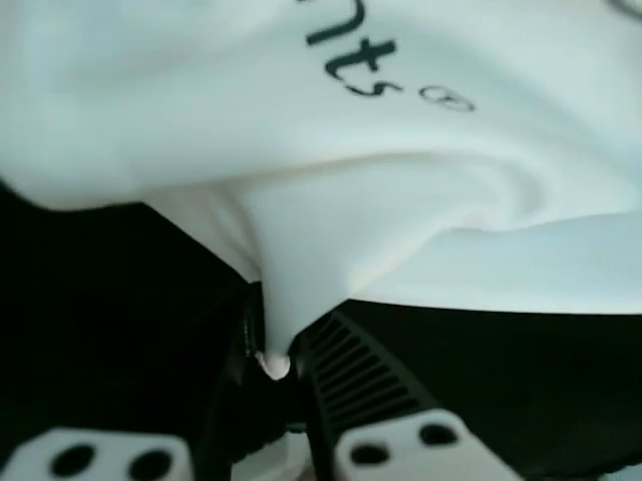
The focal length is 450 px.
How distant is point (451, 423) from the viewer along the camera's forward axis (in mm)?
91

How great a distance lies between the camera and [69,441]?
0.081 meters

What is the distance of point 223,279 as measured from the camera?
0.159 metres

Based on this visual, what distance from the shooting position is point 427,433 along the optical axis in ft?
0.301

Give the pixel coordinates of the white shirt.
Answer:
[331, 179]

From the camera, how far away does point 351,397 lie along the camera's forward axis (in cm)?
10.3
